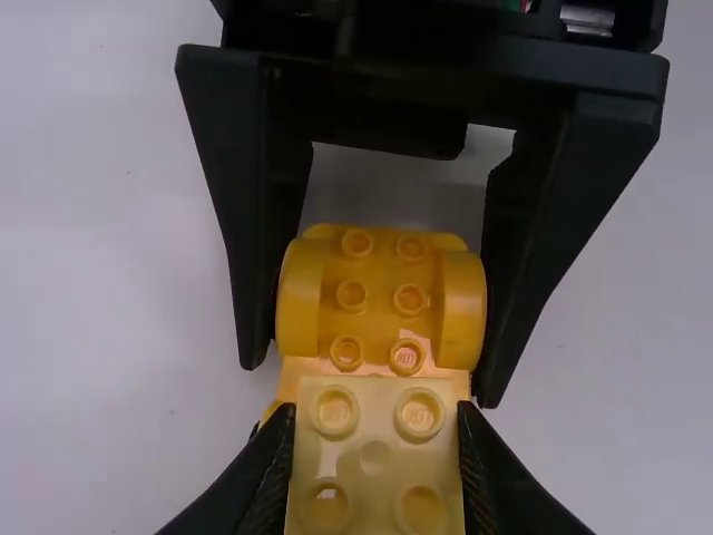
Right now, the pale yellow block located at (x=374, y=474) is 1.0 centimetres from the gripper tips.
